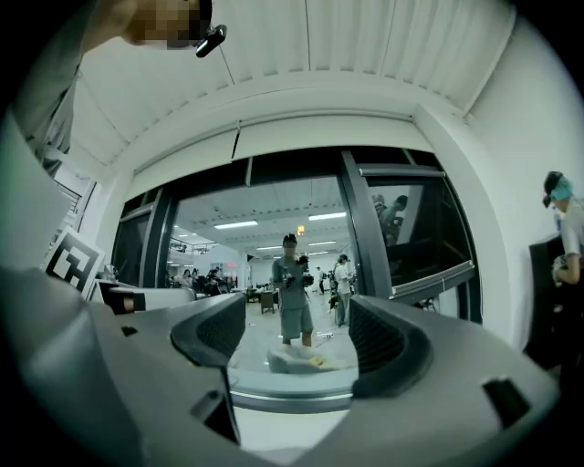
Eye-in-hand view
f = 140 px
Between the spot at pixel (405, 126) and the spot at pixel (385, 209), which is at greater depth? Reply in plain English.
The farther one is the spot at pixel (405, 126).
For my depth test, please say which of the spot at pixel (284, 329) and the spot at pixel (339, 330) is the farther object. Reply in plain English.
The spot at pixel (339, 330), I'd say.
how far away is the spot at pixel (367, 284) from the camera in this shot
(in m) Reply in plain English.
The spot at pixel (367, 284) sits about 0.66 meters away.
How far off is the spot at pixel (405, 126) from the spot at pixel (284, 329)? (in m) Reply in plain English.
It's about 2.53 meters.
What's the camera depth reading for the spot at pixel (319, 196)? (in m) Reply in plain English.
Looks like 2.84 meters.
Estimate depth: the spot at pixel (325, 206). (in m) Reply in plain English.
3.27 meters.
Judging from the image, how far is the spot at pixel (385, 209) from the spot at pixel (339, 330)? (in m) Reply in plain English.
The distance is about 2.75 meters.
